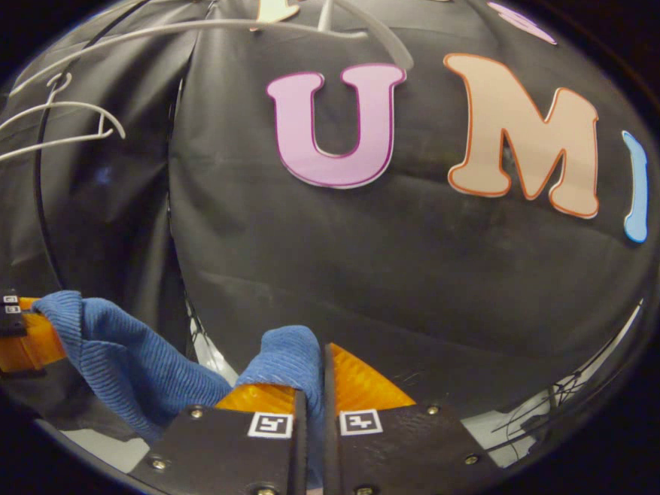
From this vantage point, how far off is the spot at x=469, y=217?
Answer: From the lens, the spot at x=469, y=217 is about 0.368 meters away.
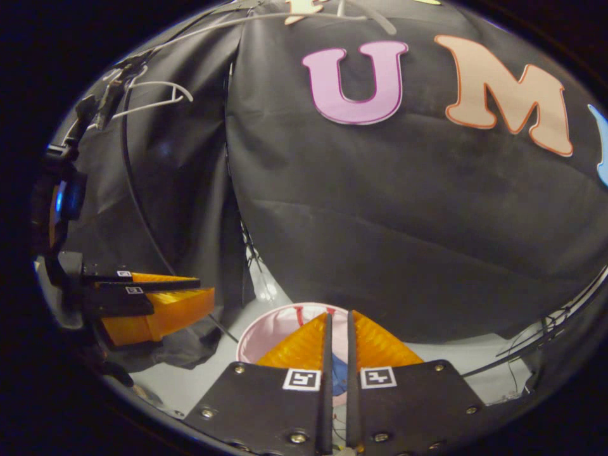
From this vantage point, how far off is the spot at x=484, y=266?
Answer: From the lens, the spot at x=484, y=266 is about 0.361 meters away.
